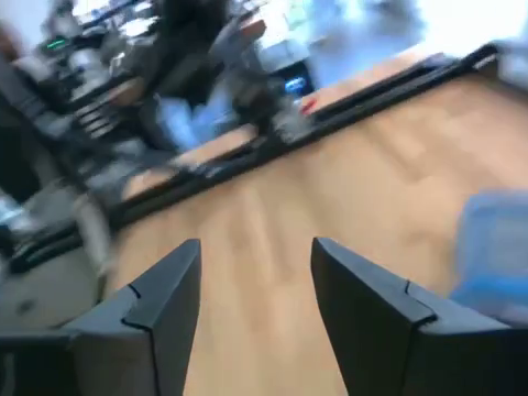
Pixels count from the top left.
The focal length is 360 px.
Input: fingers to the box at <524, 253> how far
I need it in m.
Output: 0.421
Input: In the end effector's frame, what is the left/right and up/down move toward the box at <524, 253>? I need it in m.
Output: right by 0.310; down by 0.139
